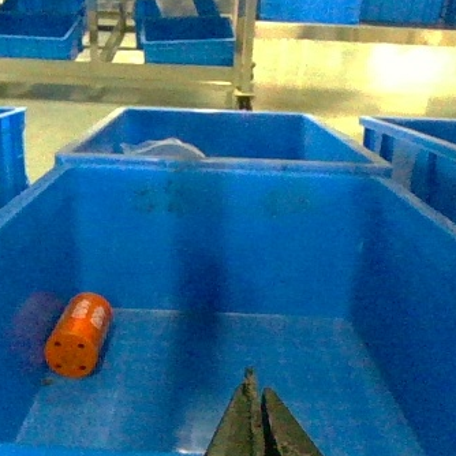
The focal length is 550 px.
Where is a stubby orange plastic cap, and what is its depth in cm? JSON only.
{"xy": [74, 344], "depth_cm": 45.4}
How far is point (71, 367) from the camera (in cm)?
46.3
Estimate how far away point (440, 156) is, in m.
0.669
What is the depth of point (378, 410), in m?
0.445
